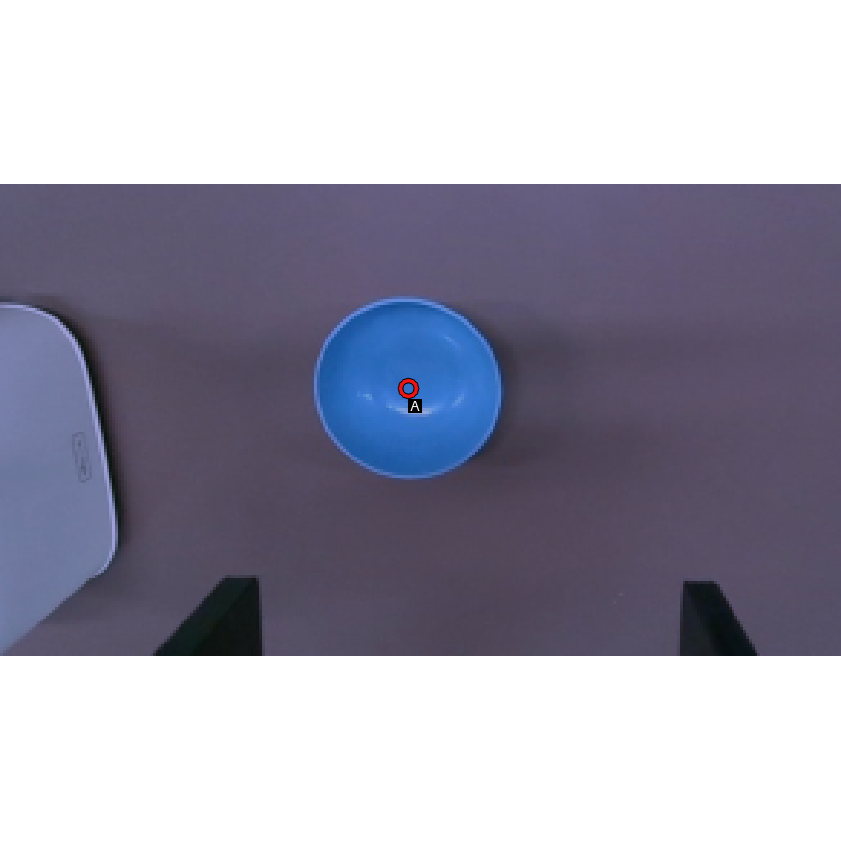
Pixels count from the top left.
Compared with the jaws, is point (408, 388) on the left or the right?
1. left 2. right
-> 1. left
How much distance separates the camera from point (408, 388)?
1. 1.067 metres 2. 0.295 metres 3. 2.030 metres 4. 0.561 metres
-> 4. 0.561 metres
